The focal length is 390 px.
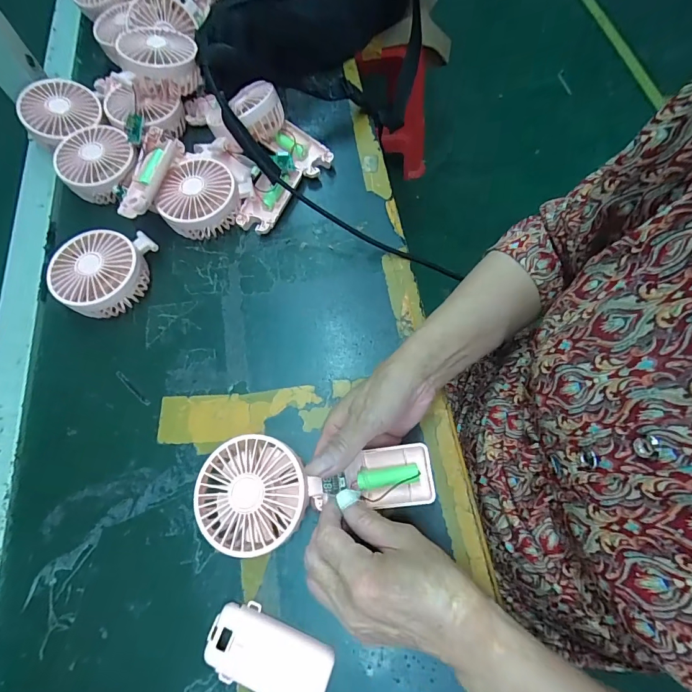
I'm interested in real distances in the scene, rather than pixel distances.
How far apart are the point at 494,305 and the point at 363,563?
0.224 m

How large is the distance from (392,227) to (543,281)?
6.76 inches

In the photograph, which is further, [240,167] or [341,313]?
[240,167]

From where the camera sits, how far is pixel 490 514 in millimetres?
350

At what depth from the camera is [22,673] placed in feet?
0.970

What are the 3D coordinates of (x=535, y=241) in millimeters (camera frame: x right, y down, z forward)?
(169, -93, 346)

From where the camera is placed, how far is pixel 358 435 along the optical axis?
0.928ft

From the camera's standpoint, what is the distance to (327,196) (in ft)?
1.500

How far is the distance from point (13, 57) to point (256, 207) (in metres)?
0.335

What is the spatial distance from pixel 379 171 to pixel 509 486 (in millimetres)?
377

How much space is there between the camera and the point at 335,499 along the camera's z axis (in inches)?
11.25

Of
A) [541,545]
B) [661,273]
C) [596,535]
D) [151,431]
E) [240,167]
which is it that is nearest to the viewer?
[661,273]

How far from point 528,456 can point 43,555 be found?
1.347ft

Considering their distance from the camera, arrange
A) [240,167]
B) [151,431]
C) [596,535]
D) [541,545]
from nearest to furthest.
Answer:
[596,535] < [541,545] < [151,431] < [240,167]

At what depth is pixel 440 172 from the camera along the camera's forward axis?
5.030 ft

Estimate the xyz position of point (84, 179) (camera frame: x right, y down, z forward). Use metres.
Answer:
(-0.293, -0.186, 0.433)

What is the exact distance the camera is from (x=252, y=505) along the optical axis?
0.289m

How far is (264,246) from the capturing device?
435 mm

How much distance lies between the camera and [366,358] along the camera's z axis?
37.8 centimetres

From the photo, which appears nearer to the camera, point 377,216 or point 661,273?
point 661,273

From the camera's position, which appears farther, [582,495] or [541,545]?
[541,545]

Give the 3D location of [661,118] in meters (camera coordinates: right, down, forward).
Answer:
(0.192, -0.138, 0.235)

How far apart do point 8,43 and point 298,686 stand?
70.6 centimetres
